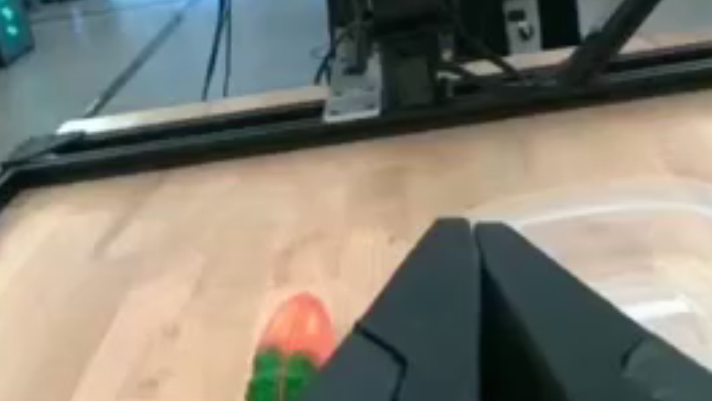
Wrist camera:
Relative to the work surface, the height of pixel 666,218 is 1.9 cm.
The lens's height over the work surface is 28.9 cm.
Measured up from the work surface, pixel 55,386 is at 0.0 cm.
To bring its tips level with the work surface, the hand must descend 22.9 cm.
